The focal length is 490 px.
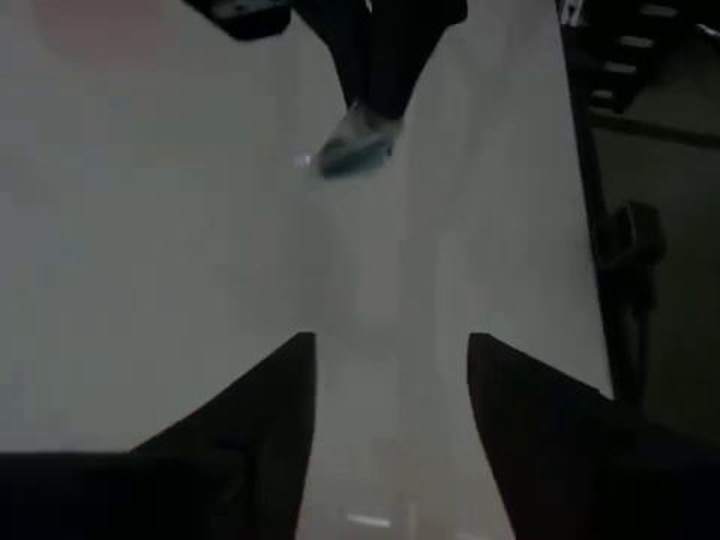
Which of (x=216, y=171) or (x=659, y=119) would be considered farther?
(x=659, y=119)

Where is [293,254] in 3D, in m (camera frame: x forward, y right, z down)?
(0.376, -0.052, -0.012)

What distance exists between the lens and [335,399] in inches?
12.79

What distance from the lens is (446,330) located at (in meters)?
0.36

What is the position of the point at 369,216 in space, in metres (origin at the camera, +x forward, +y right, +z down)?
(0.401, 0.008, -0.044)

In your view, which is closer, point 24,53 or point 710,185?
point 24,53

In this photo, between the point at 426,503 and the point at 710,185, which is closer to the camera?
the point at 426,503

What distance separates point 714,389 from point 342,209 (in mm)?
1415

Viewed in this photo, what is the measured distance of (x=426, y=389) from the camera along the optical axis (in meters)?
0.34

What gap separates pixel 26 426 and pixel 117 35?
0.37 m

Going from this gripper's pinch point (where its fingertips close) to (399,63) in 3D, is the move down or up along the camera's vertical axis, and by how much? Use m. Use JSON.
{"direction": "up", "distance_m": 0.102}

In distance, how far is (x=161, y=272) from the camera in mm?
356

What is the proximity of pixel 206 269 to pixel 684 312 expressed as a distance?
154.1 cm

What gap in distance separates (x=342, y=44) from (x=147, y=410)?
24.9 centimetres

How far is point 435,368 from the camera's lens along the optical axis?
343 mm

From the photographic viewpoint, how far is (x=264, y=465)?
62 mm

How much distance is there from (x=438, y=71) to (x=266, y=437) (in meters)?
0.49

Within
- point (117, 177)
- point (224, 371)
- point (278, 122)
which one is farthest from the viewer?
point (278, 122)

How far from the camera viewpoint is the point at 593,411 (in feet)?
0.23

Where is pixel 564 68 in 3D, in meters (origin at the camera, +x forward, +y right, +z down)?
(0.517, 0.217, -0.214)

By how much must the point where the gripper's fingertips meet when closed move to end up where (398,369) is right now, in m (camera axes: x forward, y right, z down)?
(0.230, 0.018, 0.050)

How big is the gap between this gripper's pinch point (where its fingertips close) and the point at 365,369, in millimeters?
233

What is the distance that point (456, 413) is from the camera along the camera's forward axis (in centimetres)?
32.9

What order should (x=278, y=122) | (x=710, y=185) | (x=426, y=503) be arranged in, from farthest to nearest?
(x=710, y=185) > (x=278, y=122) > (x=426, y=503)

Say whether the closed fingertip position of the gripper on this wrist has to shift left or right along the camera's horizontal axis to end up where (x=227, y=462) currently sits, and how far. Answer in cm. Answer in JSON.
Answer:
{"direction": "left", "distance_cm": 2.3}

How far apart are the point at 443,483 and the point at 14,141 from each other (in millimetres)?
426

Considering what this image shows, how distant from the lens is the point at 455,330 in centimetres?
35.9
